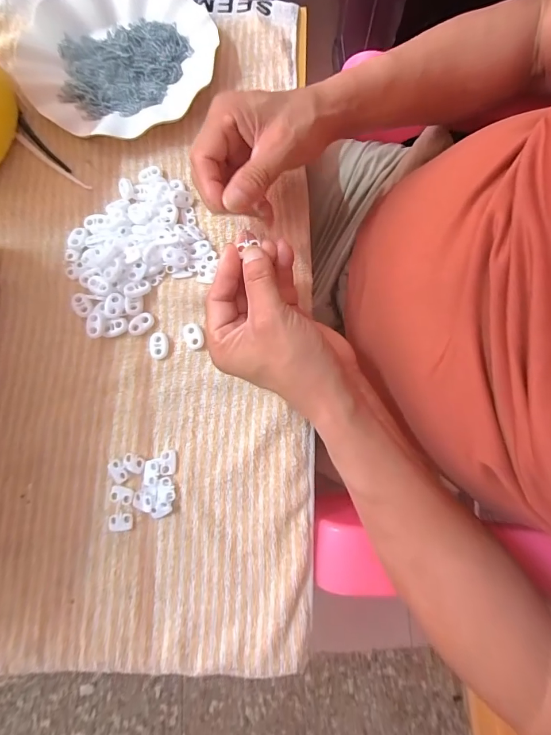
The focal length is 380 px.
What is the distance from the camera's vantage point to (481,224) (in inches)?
8.98

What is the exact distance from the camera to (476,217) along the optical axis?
23.2cm

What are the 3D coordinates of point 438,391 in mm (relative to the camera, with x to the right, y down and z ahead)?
(109, 10, 260)

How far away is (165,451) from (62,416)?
9.1 centimetres

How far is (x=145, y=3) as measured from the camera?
0.319 metres

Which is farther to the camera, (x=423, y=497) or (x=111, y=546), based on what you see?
(x=111, y=546)

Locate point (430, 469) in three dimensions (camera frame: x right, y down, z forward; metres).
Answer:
(0.105, 0.061, 0.275)

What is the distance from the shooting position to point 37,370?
0.333 meters

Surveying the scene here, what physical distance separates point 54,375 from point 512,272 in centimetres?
35.3

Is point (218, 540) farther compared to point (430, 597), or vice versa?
point (218, 540)

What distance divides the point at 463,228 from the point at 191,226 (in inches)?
8.94

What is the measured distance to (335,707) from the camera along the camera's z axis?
84.7cm

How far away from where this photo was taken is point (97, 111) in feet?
1.051

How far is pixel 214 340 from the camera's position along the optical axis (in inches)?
10.49

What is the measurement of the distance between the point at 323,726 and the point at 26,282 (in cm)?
93.0

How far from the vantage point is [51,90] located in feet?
1.041

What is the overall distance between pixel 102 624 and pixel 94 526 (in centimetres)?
6.8

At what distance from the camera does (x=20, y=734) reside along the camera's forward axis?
34.69 inches

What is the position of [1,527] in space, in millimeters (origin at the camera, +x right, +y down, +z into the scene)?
(-214, 114, 335)

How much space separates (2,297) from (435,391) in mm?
364

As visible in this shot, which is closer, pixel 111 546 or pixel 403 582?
pixel 403 582
